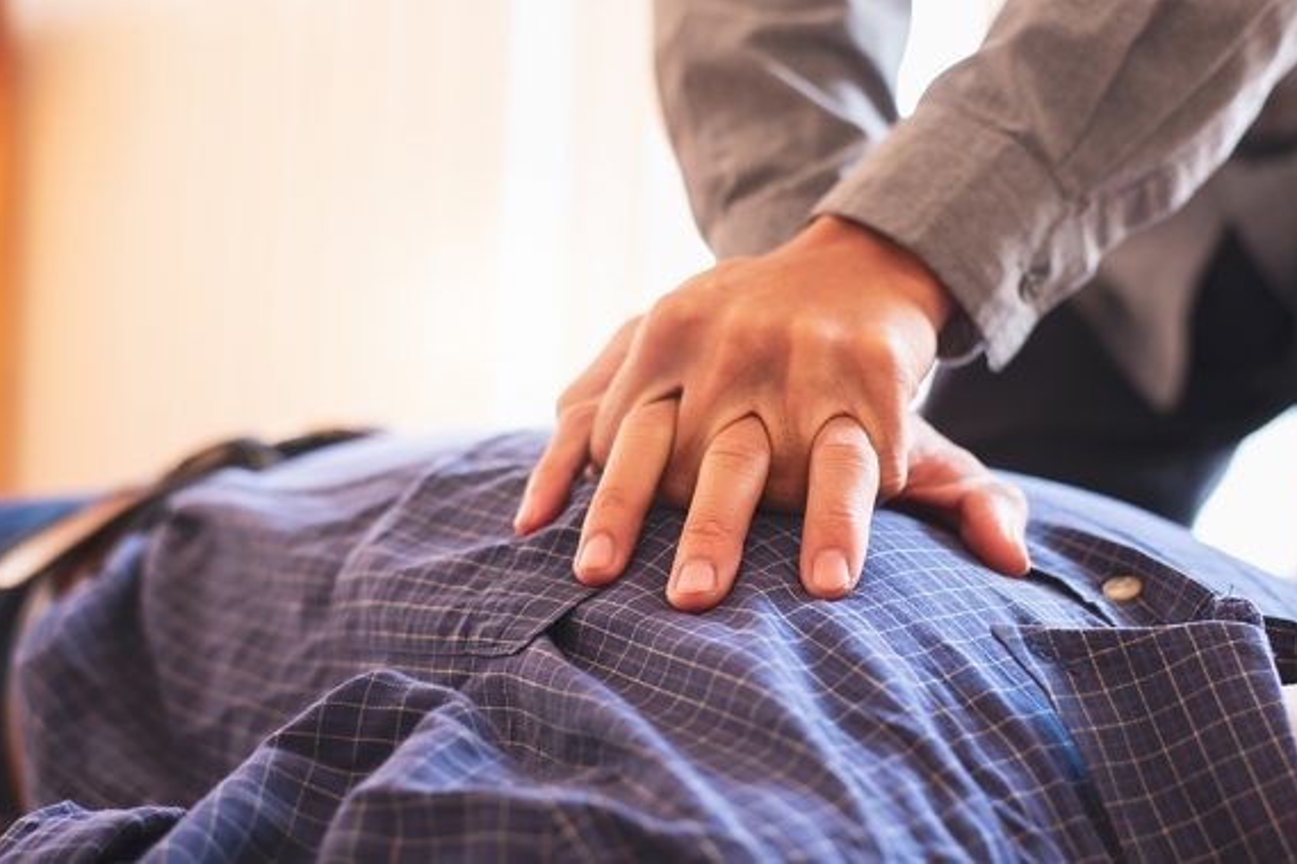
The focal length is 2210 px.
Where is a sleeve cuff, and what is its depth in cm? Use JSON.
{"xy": [972, 224], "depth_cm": 93.6}
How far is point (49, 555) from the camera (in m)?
1.119
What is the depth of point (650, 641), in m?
0.756
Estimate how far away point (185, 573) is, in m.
1.027
